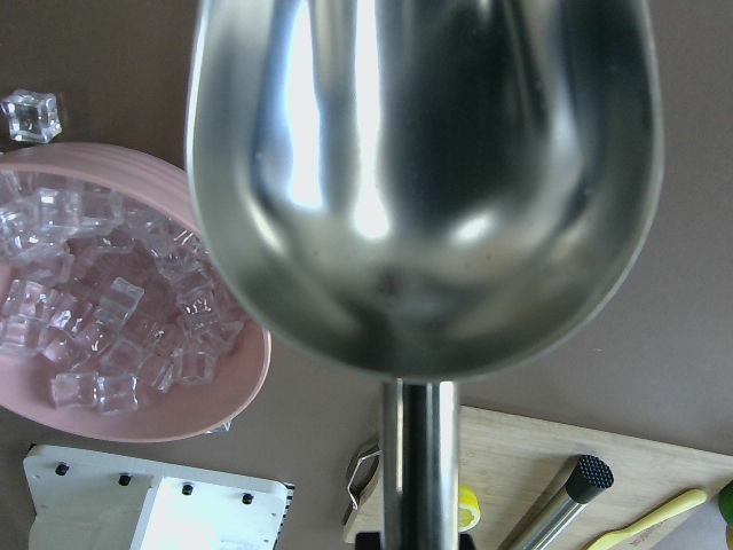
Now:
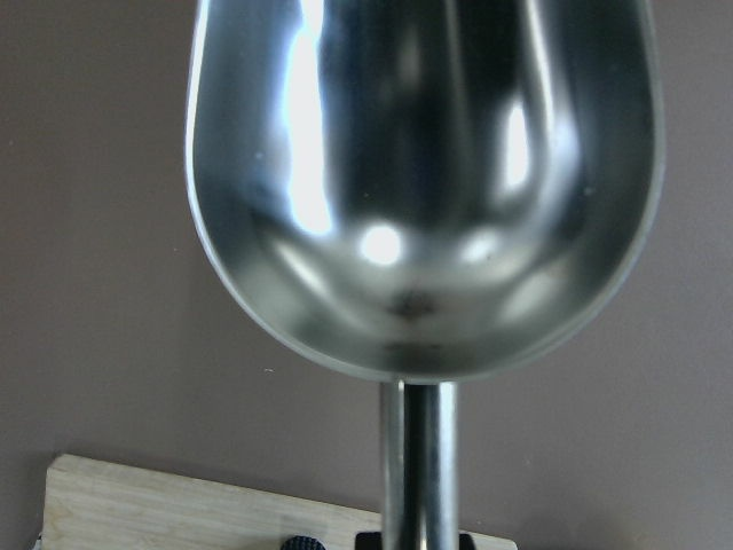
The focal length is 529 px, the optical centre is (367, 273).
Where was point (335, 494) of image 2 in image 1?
[613, 426]
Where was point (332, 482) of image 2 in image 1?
[614, 419]
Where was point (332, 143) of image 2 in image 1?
moved
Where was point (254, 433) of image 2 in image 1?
[565, 388]
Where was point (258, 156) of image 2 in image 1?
moved
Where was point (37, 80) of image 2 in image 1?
hidden
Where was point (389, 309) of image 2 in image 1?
moved
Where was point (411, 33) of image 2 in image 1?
moved
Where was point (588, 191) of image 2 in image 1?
moved
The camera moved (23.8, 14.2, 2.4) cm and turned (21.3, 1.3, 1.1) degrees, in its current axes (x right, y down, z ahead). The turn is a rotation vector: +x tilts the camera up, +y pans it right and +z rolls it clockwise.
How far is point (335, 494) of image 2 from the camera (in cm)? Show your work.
In image 1: (613, 426)
Lens distortion: small
With the camera's turn undone = (613, 426) rotated by (-21.3, -1.3, -1.1) degrees = (653, 668)
Shift in x = 653 - 335 = 318 px
Pixels from centre = 653 - 367 = 286 px
Depth = (focal length * move right - pixels from centre * move ahead) / shift = (529 * 23.8 - 286 * 2.4) / 318 = (12590.2 - 686.4) / 318 = 11903.8 / 318 = 37.4 cm
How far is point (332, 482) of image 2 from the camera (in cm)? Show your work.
In image 1: (614, 419)
Lens distortion: small
With the camera's turn undone = (614, 419) rotated by (-21.3, -1.3, -1.1) degrees = (652, 658)
Shift in x = 652 - 332 = 320 px
Pixels from centre = 652 - 367 = 285 px
Depth = (focal length * move right - pixels from centre * move ahead) / shift = (529 * 23.8 - 285 * 2.4) / 320 = (12590.2 - 684) / 320 = 11906.2 / 320 = 37.2 cm
